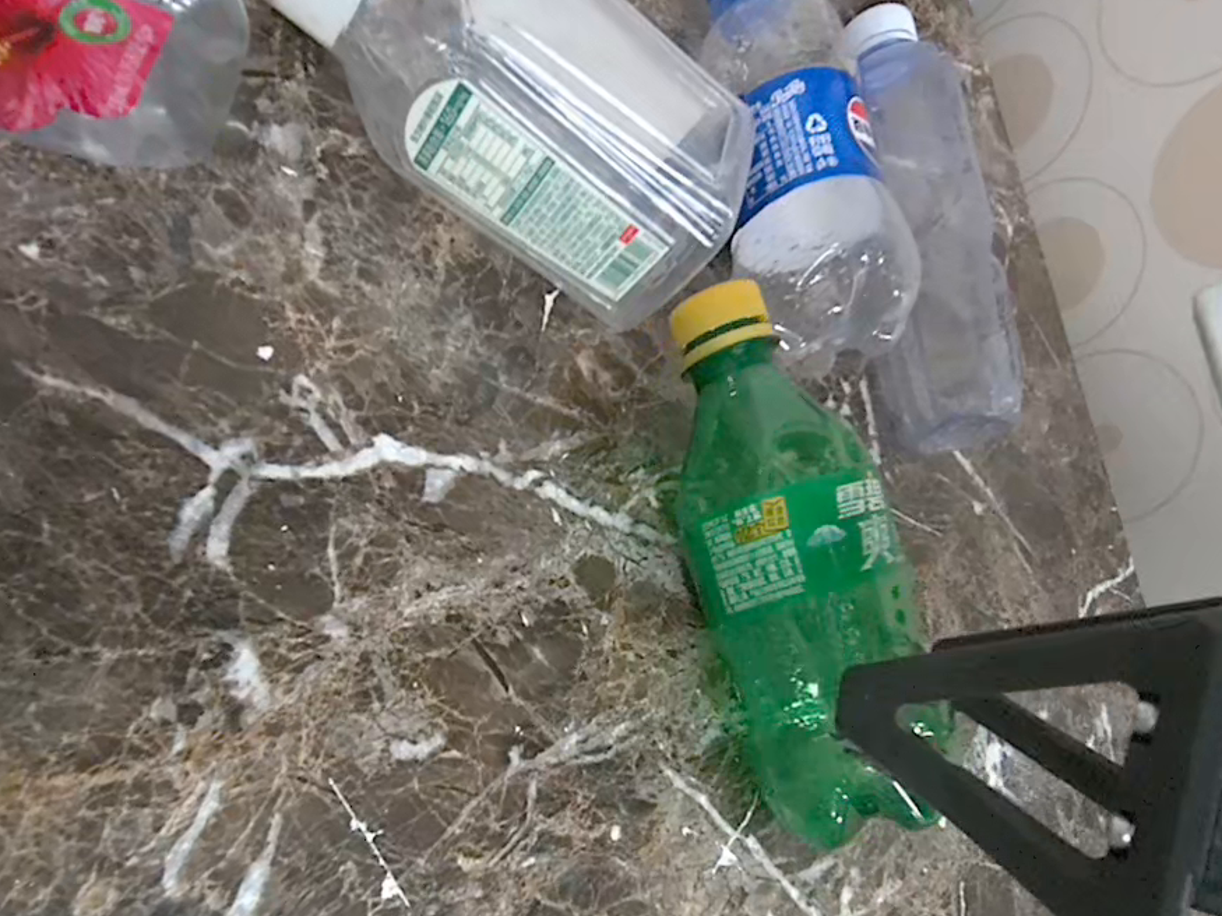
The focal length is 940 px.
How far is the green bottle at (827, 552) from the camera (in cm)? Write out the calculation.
Real size ≈ 6.1 cm
Edge pixels: (699, 591), (897, 532)
Size in the image = sqrt((897 - 699)^2 + (591 - 532)^2) = 207 px
Depth = focal length * real size / size in the image = 940 * 6.1 / 207 = 27.7 cm
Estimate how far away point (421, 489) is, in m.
0.255
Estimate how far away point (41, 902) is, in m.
0.181
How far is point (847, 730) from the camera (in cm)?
22.8
